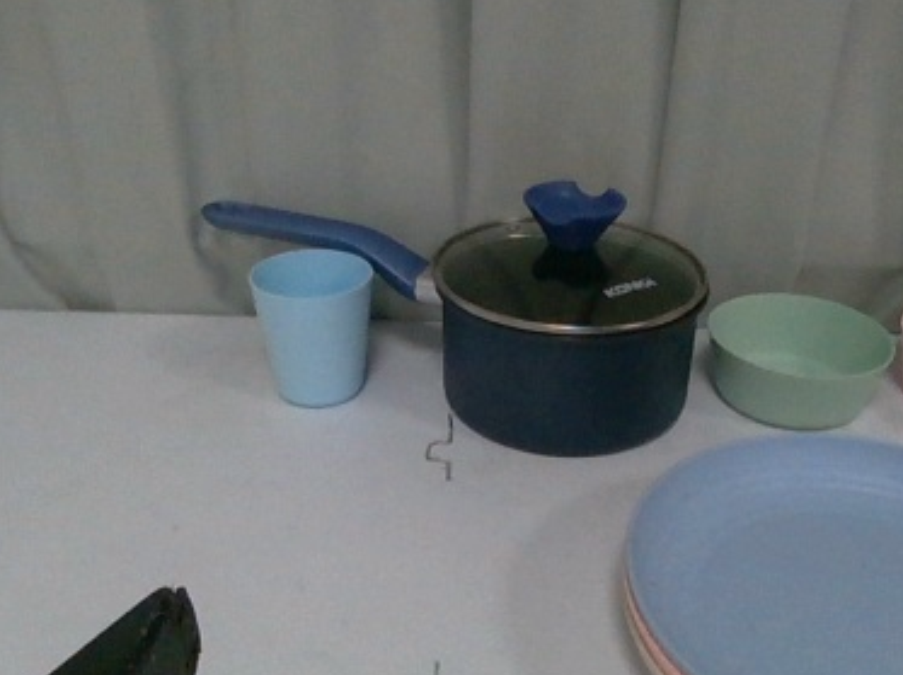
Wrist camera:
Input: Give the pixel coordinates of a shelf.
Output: Not in view.
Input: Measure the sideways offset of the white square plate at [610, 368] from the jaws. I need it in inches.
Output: Not found.
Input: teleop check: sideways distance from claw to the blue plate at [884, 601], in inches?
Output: Right 7.2 inches.
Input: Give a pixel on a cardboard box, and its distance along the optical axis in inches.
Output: No cardboard box in this image.
